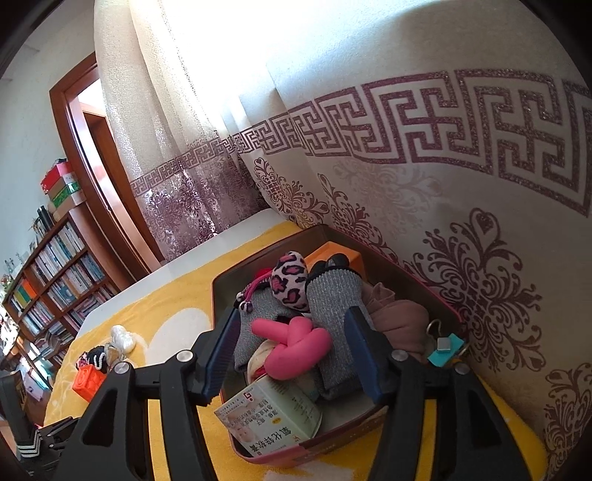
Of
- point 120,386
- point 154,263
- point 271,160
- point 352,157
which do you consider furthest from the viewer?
point 154,263

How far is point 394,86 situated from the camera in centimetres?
8.3

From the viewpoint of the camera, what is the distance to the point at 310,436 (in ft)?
0.325

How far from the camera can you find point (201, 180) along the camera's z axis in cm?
56.0

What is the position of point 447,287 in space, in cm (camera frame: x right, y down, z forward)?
(12.1, 2.7, 14.4)

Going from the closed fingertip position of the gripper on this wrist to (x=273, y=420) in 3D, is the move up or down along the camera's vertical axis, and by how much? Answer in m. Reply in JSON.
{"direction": "down", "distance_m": 0.062}

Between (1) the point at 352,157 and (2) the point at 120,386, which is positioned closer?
(2) the point at 120,386

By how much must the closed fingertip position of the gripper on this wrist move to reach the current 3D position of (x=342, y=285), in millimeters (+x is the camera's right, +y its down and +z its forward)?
(35, -13, 31)

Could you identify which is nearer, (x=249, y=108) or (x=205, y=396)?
(x=205, y=396)

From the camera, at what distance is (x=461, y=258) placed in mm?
119

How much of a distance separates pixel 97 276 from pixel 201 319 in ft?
4.722

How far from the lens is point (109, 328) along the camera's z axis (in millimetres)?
405

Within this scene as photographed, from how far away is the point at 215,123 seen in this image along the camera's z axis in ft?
1.711

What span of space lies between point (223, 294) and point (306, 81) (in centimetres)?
26.5

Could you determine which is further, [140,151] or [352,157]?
[140,151]

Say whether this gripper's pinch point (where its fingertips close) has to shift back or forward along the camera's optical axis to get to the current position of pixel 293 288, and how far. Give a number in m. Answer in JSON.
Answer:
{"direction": "forward", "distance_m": 0.074}

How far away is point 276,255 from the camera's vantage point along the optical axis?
1.055 feet

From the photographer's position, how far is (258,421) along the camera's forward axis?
4.26 inches

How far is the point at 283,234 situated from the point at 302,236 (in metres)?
0.143

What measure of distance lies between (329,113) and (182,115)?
54.3 cm

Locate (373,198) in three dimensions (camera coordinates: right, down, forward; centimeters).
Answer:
(6.1, -4.1, 15.9)

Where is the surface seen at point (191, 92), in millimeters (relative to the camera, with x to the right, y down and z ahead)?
(-265, -427, 450)

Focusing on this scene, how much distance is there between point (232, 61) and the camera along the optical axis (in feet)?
0.748

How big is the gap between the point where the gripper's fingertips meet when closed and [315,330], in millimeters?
23

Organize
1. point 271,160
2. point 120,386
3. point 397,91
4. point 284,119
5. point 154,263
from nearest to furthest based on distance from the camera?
point 120,386 → point 397,91 → point 284,119 → point 271,160 → point 154,263

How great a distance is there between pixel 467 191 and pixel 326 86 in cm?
10.3

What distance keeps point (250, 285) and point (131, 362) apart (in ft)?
0.899
